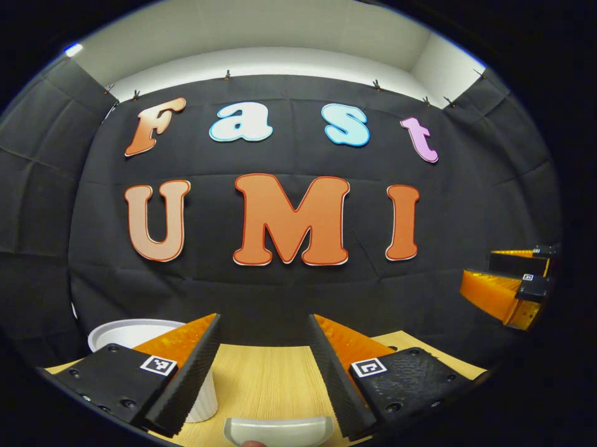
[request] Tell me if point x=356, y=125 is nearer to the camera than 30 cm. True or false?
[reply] False.
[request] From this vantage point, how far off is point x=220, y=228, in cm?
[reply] About 38.6 cm.
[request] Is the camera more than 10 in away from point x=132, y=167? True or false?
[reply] True.
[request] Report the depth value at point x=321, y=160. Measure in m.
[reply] Roughly 0.421 m from the viewpoint.
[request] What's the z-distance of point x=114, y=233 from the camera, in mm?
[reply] Estimated at 342 mm.
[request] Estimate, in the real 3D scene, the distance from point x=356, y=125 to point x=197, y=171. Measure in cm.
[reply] The distance is about 40.4 cm.
